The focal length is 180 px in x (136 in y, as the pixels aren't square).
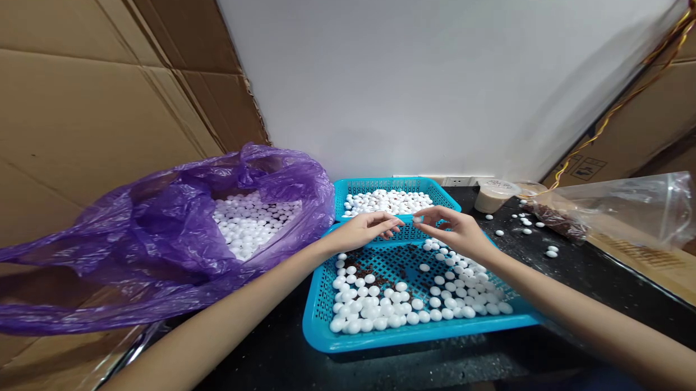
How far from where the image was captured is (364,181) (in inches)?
19.99

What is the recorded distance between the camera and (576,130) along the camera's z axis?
0.381 metres

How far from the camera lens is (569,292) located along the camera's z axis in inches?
6.15

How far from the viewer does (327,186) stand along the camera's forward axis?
0.312m

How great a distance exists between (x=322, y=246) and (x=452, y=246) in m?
0.176

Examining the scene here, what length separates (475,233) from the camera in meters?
0.218

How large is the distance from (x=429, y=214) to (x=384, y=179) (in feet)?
0.859

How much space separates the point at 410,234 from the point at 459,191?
0.328 meters

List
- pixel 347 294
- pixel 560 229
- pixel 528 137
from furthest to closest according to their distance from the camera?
pixel 528 137
pixel 560 229
pixel 347 294

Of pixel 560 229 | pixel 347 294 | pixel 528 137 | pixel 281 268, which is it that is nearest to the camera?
pixel 281 268

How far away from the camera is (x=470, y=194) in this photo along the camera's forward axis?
514mm

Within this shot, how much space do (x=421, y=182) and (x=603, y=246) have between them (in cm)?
43.5

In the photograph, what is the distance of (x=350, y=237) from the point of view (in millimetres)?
250

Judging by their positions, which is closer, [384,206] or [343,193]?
[384,206]

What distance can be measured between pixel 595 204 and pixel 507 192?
0.329 meters

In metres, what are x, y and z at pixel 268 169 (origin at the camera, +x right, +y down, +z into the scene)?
(-0.185, -0.085, 0.480)

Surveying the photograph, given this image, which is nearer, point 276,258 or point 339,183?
point 276,258

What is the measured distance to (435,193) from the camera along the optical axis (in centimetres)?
44.6

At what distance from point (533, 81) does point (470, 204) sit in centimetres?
42.0

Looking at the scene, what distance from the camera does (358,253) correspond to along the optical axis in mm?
337

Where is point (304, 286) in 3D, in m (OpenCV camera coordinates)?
(-0.054, 0.158, 0.254)

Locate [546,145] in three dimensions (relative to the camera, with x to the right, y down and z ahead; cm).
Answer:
(58.0, -19.7, 42.1)

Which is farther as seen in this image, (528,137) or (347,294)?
(528,137)
